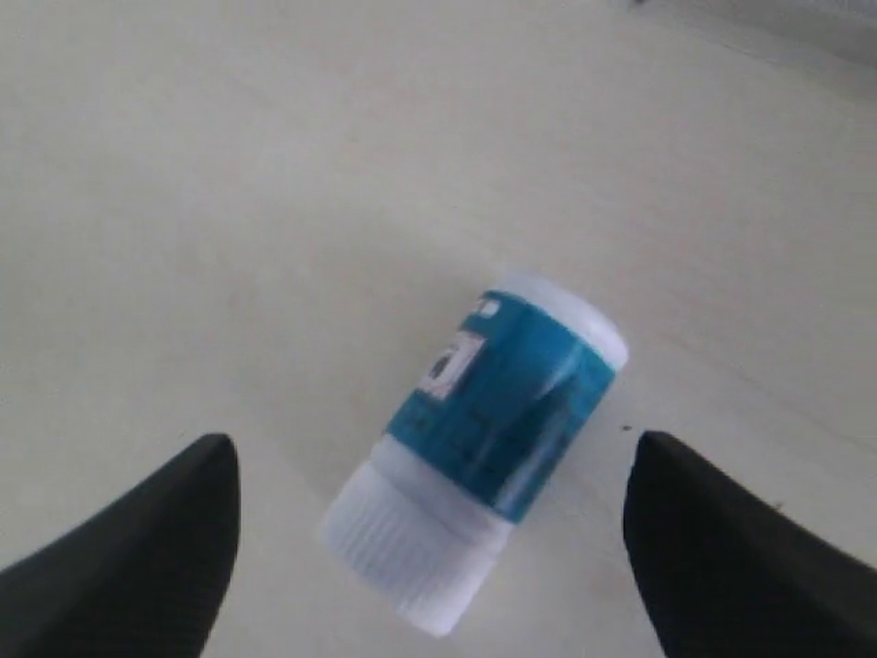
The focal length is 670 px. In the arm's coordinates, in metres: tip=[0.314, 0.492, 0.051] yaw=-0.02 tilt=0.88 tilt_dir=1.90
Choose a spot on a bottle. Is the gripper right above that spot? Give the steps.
Bottle: pixel (480, 442)
Going straight down, the gripper lands at: (456, 493)
Offset right in the picture ≈ 0.005 m
Offset up in the picture ≈ 0.009 m
Picture right, in the arm's axes = (cos(yaw), sin(yaw)) = (cos(-0.02), sin(-0.02)) = (1.000, -0.020)
Picture up, in the arm's axes = (-sin(yaw), cos(yaw)) = (0.020, 1.000)
Move = offset right · picture right + offset up · picture up = 0.005 · (1.000, -0.020) + 0.009 · (0.020, 1.000) = (0.005, 0.009) m
New position = tip + move = (0.314, 0.492) + (0.005, 0.009) = (0.319, 0.501) m
Distance to move = √(0.005² + 0.009²) = 0.010 m
Lined up (within 0.02 m)? 0.010 < 0.02, so yes
